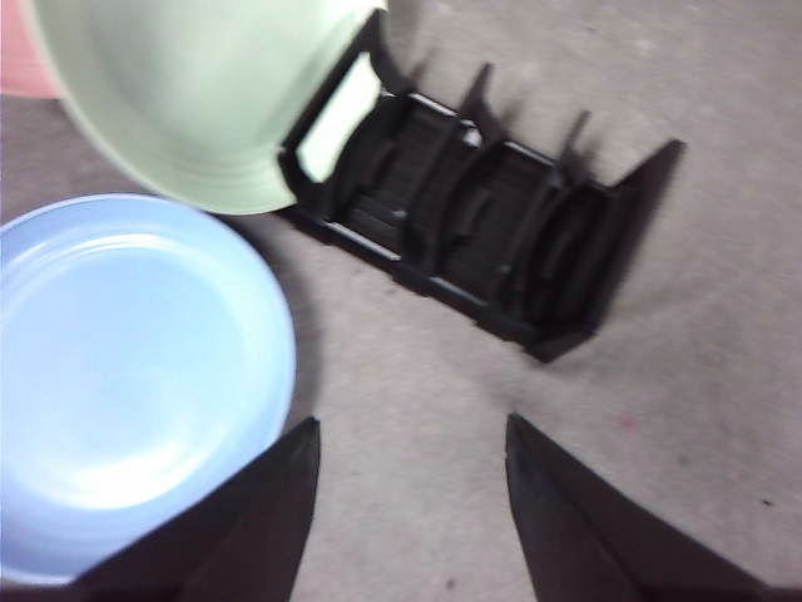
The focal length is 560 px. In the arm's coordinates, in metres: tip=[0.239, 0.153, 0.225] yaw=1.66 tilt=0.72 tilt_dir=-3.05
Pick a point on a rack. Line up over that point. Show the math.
Rack: at (501, 226)
Spot straight below the gripper: (408, 479)
Offset right in the image ≈ 0.057 m
Offset up in the image ≈ 0.151 m
Image right, in the arm's axes = (cos(yaw), sin(yaw)) = (cos(1.66), sin(1.66)) = (-0.089, 0.996)
Image up, in the arm's axes = (-sin(yaw), cos(yaw)) = (-0.996, -0.089)
Move = offset right × image right + offset up × image up = 0.057 × (-0.089, 0.996) + 0.151 × (-0.996, -0.089) = (-0.155, 0.043) m
Target = tip + move = (0.239, 0.153) + (-0.155, 0.043) = (0.084, 0.196) m
Length of the move = √((-0.155)² + 0.043²) = 0.161 m
Lined up before moving (within 0.02 m)? 0.161 ≥ 0.02, so no
